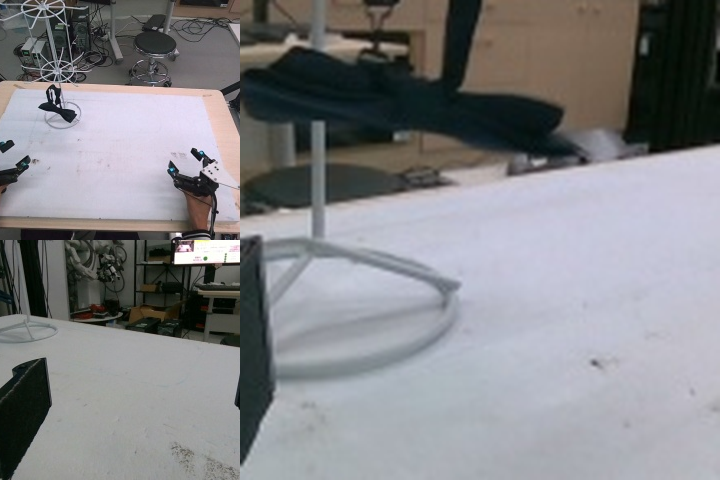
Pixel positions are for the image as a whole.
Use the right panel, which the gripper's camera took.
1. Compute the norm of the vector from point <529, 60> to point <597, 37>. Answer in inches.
The distance is about 19.0 in.
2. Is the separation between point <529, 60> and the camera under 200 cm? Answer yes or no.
No.
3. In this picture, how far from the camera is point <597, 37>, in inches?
Somewhere near 147.3 in.
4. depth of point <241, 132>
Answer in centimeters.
196.8 cm from the camera.
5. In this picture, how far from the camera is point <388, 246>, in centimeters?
It's about 41.2 cm away.
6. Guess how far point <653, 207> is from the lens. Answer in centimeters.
51.7 cm or so.
